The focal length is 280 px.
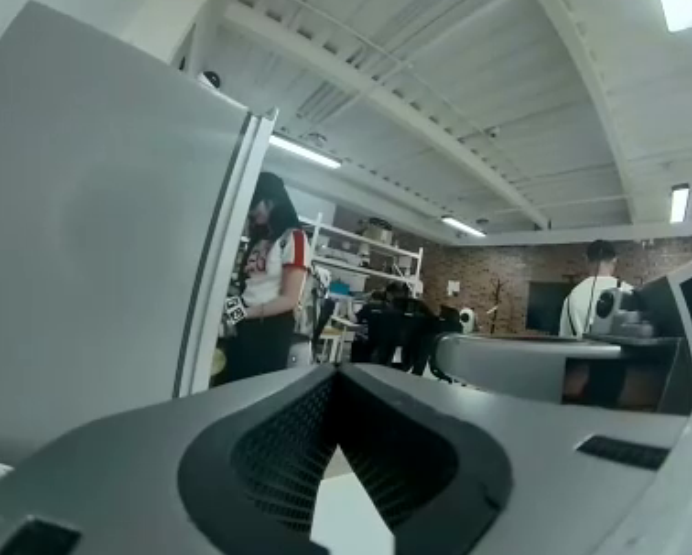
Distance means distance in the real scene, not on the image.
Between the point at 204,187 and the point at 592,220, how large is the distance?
17.882 feet

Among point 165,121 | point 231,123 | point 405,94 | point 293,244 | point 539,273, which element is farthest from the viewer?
point 539,273

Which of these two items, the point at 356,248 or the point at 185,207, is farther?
the point at 356,248

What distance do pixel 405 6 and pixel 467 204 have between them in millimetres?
3543

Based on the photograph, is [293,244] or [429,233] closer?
[293,244]

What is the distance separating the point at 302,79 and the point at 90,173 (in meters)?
2.452

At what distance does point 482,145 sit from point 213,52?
2.925 meters

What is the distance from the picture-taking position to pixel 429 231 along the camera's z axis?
4634 mm

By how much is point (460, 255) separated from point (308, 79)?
3.945 meters

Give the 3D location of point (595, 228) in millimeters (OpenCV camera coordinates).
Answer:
(4067, -614, 3573)

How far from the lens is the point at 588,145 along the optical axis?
2.066 m

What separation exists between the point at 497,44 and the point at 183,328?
2300mm

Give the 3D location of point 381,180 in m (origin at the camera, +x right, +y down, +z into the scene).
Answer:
(0.561, -1.487, 4.059)

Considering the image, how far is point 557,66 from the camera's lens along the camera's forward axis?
1.338 m

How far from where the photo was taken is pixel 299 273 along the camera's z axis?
1188 millimetres

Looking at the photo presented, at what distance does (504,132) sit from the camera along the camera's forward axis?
7.567 feet

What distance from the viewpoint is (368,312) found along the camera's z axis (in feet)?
10.210

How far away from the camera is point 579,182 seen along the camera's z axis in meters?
2.772

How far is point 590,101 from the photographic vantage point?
153.1 cm

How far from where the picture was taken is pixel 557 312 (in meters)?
3.320

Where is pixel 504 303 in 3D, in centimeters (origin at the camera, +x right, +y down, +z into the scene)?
(254.0, 48.5, 419.2)

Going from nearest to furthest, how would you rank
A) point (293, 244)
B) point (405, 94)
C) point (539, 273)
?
point (293, 244)
point (405, 94)
point (539, 273)

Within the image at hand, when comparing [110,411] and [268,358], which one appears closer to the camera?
[110,411]
